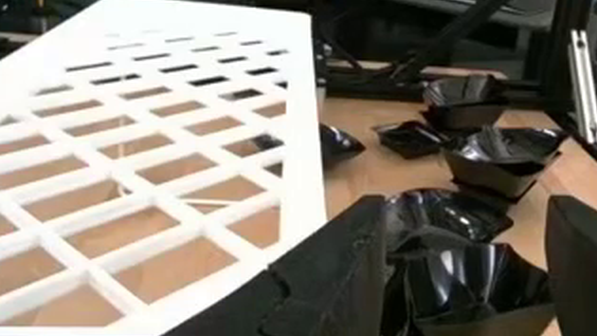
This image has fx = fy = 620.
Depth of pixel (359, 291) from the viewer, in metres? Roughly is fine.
0.08 m
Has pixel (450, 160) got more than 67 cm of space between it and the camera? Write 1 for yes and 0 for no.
0
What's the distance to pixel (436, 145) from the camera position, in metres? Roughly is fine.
0.61 m
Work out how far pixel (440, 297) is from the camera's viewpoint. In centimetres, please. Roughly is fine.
32 cm
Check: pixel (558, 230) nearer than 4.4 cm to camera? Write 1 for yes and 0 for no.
0
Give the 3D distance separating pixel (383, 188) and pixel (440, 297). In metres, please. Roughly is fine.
0.23 m
